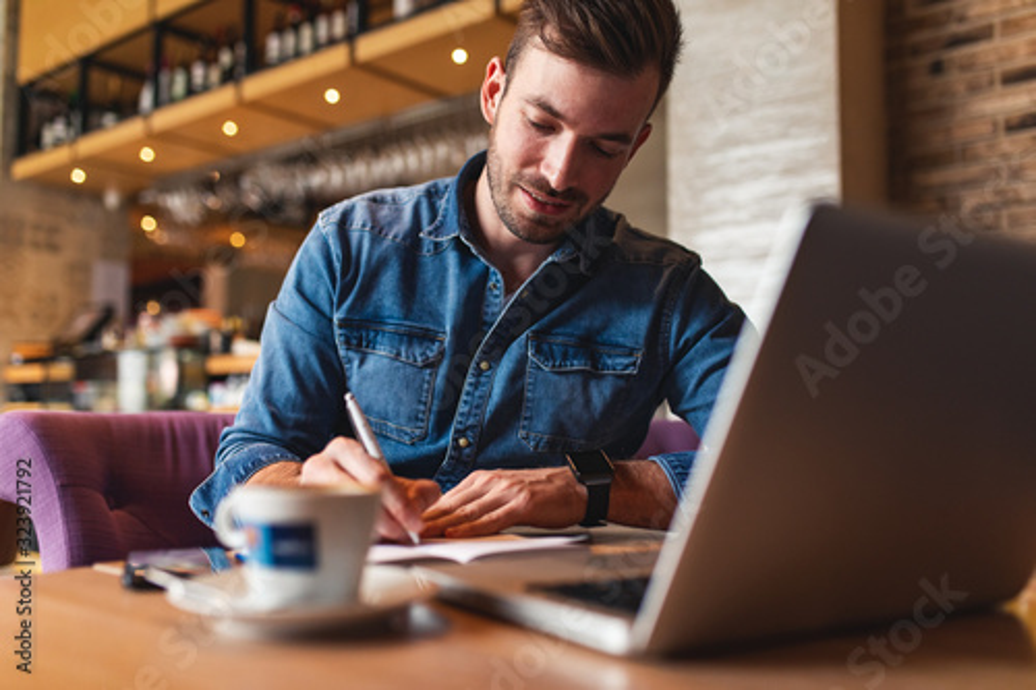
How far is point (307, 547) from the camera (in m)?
0.527
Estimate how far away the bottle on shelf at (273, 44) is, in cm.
454.3
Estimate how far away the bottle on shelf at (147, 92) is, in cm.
527.3
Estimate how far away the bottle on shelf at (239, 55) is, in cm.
498.0
